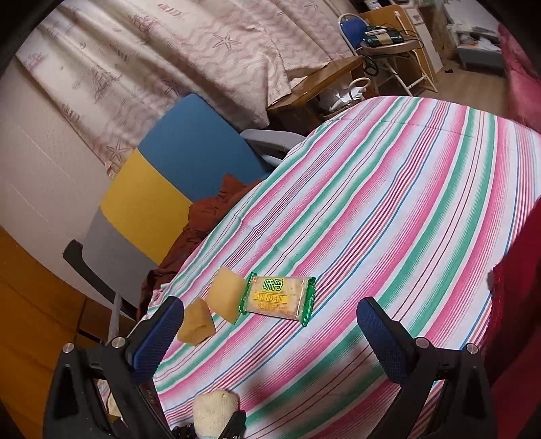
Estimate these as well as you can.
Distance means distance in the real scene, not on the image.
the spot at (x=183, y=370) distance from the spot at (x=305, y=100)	0.903 m
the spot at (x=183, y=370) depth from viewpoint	0.293 m
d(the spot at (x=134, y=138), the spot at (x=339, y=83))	1.088 m
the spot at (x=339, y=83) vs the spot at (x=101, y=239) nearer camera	the spot at (x=339, y=83)
